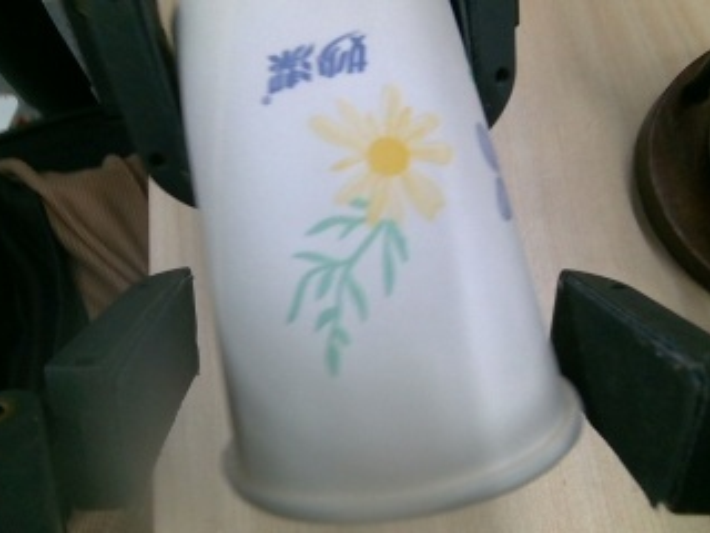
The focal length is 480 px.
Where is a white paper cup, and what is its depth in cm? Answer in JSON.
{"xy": [404, 405], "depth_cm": 6.8}
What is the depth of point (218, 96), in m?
0.075
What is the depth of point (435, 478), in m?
0.069
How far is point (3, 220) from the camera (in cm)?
28.0
